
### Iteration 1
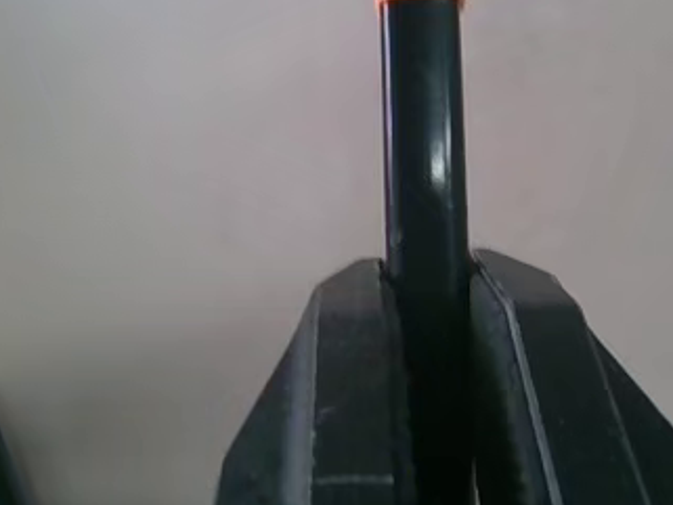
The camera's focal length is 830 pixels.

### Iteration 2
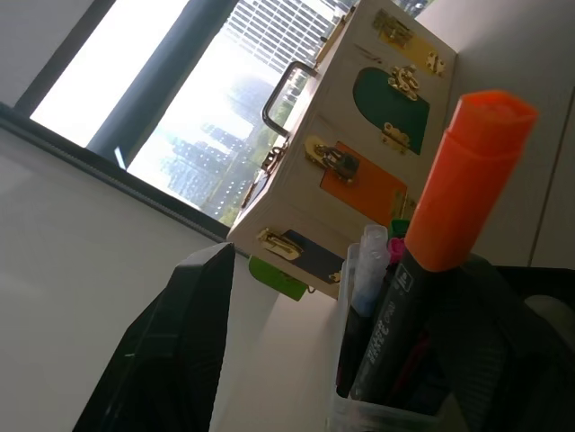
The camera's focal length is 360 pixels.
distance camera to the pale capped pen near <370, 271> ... 4.8 inches
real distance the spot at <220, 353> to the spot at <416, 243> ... 2.1 inches
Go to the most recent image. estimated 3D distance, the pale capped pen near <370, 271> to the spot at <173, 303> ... 2.9 inches
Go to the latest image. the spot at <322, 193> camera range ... 9.6 inches
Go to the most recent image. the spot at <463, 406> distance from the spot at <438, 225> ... 1.5 inches
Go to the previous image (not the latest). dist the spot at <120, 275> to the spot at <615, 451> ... 5.4 inches
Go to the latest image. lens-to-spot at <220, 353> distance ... 3.5 inches
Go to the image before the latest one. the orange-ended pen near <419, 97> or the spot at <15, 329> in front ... The orange-ended pen near <419, 97>
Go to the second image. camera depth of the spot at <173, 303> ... 2.8 inches
